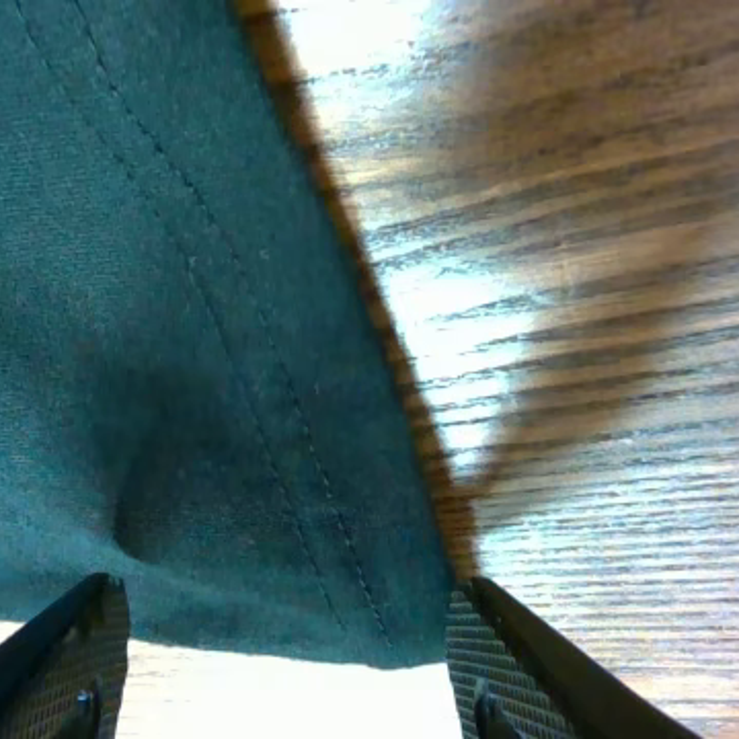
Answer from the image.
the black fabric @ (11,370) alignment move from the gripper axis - left by 4.0 centimeters / up by 3.0 centimeters
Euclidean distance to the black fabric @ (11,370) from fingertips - 5.2 centimeters
